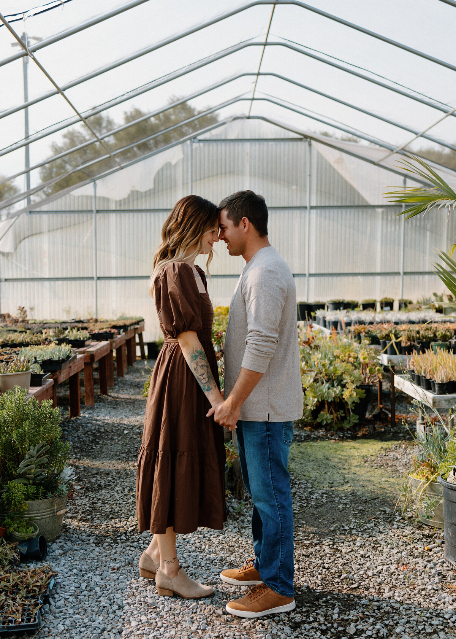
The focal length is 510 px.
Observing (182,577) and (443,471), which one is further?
(443,471)

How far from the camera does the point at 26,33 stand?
4094 mm

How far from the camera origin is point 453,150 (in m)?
7.30

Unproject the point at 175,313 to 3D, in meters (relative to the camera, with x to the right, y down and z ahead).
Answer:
(-0.19, -0.02, 1.89)

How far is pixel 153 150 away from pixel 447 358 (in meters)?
6.90

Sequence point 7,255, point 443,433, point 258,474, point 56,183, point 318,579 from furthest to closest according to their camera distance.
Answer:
point 7,255 > point 56,183 > point 443,433 > point 318,579 > point 258,474

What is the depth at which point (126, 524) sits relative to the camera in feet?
9.24

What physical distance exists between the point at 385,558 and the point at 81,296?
830 centimetres

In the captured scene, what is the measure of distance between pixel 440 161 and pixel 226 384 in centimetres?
719

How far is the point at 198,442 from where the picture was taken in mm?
1971

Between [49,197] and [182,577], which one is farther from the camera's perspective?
[49,197]

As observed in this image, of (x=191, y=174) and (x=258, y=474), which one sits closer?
(x=258, y=474)

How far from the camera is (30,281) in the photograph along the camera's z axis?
961 centimetres

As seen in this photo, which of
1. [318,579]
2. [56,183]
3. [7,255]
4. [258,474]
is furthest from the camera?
[7,255]

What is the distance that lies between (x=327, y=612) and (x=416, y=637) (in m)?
0.33

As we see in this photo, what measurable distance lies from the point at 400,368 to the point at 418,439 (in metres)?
1.63

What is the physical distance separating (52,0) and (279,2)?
2646 millimetres

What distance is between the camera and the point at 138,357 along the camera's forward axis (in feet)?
31.3

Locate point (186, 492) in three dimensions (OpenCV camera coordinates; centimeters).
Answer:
(-16, 65, 191)

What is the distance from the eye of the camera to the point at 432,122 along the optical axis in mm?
6910

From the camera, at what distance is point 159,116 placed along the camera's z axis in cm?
763

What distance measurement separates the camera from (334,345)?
5012 millimetres

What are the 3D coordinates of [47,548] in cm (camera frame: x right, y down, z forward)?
(-87, 110, 246)
